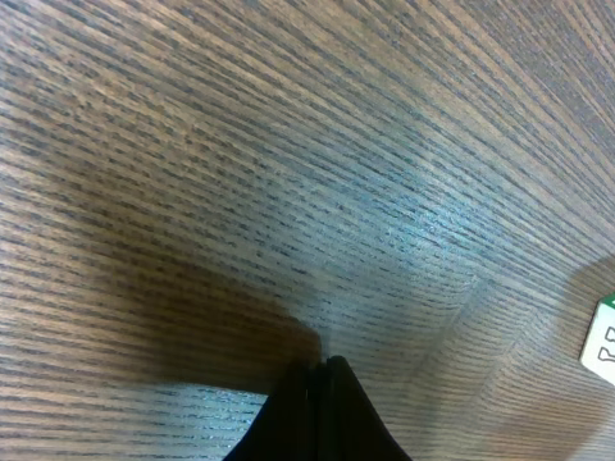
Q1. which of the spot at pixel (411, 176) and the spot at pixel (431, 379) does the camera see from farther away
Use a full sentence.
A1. Seen from the camera, of the spot at pixel (411, 176) and the spot at pixel (431, 379) the further one is the spot at pixel (431, 379).

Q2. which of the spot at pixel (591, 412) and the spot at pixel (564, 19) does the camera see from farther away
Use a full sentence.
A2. Seen from the camera, of the spot at pixel (591, 412) and the spot at pixel (564, 19) the further one is the spot at pixel (591, 412).

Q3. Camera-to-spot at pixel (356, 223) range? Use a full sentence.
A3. The depth of the spot at pixel (356, 223) is 8.8cm.

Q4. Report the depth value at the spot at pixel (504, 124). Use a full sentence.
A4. The range from the camera to the spot at pixel (504, 124) is 9.6cm.

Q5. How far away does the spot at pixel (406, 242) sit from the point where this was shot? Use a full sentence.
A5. In this image, the depth of the spot at pixel (406, 242) is roughly 9.7cm.

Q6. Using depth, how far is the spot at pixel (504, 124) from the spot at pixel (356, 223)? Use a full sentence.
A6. The distance from the spot at pixel (504, 124) to the spot at pixel (356, 223) is 4.3cm.

